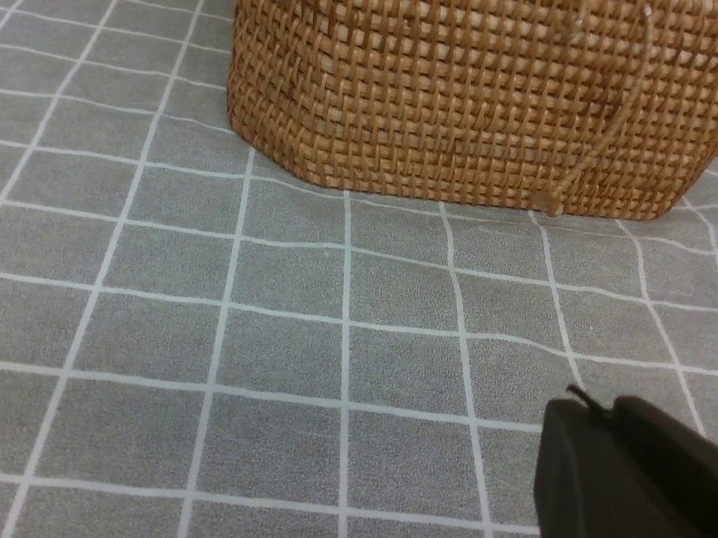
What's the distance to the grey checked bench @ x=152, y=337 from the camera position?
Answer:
9.8 inches
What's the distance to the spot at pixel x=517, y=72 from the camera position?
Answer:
11.7 inches
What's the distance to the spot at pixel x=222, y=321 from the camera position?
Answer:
10.3 inches
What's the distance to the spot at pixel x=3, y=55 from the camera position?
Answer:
14.0 inches
